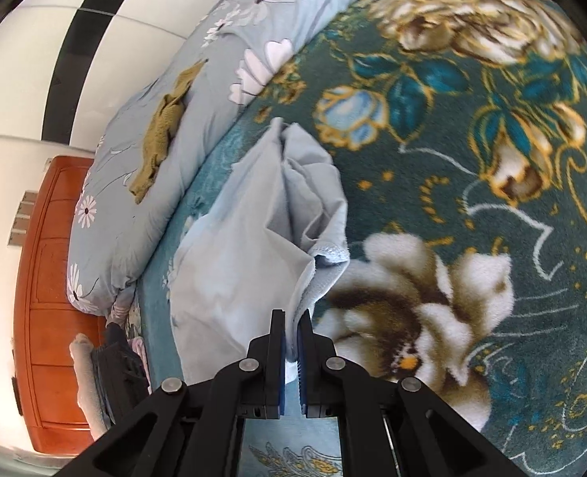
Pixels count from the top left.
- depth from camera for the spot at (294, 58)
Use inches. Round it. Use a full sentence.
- The camera sees the spot at (294, 58) at a depth of 11 in.
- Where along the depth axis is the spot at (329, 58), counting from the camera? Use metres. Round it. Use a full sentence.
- Measured from the camera, the spot at (329, 58) is 0.22 m away.
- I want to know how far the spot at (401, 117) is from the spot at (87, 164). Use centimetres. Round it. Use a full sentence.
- Taking depth into account, the spot at (401, 117) and the spot at (87, 164) are 177 cm apart.
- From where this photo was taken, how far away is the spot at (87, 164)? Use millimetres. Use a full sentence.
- In camera coordinates, the spot at (87, 164) has a depth of 1134 mm.
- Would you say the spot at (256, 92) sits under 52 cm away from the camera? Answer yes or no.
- Yes.
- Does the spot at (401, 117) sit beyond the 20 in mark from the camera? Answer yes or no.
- No.
